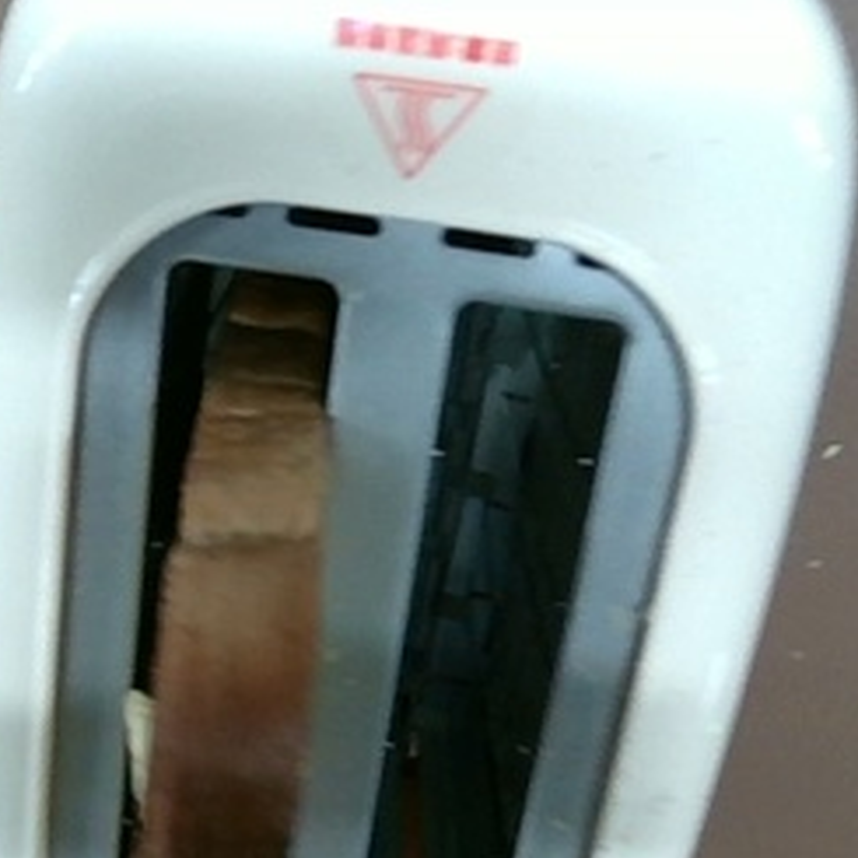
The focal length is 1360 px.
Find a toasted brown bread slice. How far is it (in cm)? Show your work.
Pixel: (225, 695)
Edge pixels: (150, 710), (306, 734)
Size in the image = √((306 - 150)² + (734 - 710)²) = 158 px
True size ≈ 1.9 cm
Depth = focal length · true size / size in the image = 1360 · 1.9 / 158 = 16.4 cm
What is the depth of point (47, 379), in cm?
19.6
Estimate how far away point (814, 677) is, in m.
0.392
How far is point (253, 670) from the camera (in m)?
0.163
